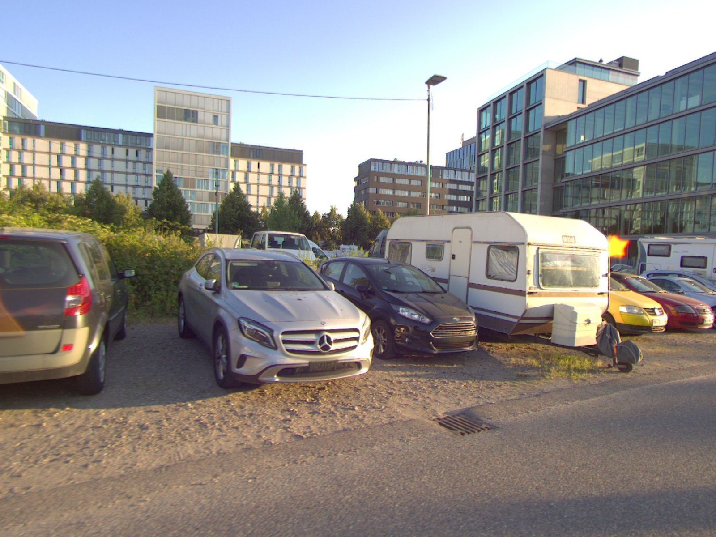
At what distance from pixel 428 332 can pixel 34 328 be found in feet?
14.8

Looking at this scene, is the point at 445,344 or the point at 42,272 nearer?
the point at 42,272

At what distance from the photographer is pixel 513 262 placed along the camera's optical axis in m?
7.30

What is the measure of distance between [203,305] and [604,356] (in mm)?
6545

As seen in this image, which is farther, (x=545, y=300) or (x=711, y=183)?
(x=711, y=183)

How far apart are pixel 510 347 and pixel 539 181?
178ft

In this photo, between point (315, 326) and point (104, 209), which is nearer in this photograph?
point (315, 326)

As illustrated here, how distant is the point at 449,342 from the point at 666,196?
4384cm

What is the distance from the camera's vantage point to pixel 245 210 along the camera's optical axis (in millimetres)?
68972

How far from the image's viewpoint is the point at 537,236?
7.28m

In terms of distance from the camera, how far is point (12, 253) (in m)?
3.75

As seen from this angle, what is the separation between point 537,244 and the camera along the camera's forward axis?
723cm

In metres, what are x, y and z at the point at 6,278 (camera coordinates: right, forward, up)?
(-3.09, 3.77, -0.08)

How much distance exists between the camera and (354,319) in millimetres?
5011

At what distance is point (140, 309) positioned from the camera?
348 inches

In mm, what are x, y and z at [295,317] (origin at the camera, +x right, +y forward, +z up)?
(-661, 4598, -493)

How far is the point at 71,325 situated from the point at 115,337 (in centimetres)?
311

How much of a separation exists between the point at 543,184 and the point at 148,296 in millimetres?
56836

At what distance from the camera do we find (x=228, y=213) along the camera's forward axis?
219 ft

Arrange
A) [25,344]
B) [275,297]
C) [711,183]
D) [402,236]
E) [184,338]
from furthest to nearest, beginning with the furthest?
[711,183]
[402,236]
[184,338]
[275,297]
[25,344]

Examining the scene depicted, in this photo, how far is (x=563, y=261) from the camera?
7567 millimetres

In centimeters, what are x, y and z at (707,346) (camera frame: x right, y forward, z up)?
(720, 934, -155)

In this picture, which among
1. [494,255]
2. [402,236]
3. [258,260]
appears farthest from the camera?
[402,236]
